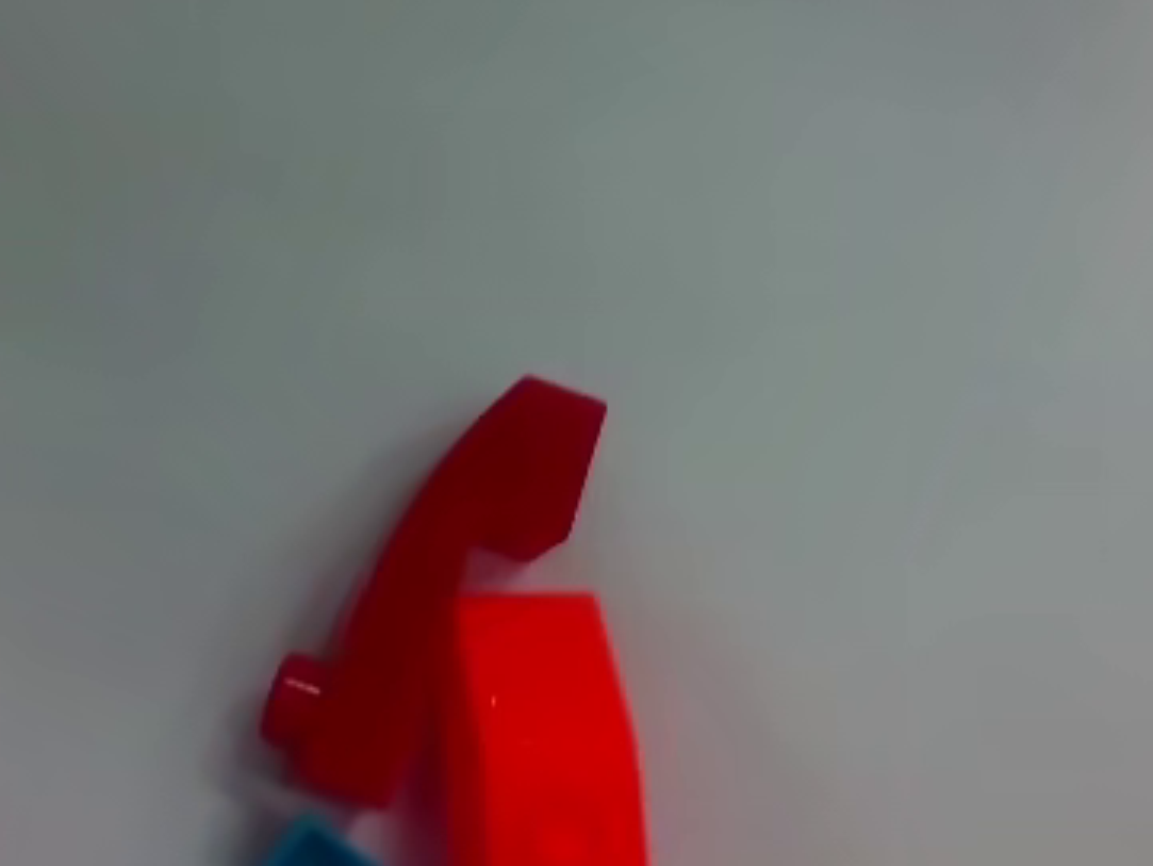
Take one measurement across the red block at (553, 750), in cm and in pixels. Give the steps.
Real size ≈ 1.9 cm
Edges: (442, 756), (633, 747)
Apparent size = √((633 − 442)² + (756 − 747)²) = 191 px
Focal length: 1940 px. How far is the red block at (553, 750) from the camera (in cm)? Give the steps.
Distance = focal length × real size / apparent size = 1940 × 1.9 / 191 = 19.3 cm
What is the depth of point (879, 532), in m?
0.218
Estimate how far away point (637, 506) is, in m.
0.214
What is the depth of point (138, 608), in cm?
20.2
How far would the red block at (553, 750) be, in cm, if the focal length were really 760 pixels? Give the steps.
Distance = focal length × real size / apparent size = 760 × 1.9 / 191 = 7.6 cm
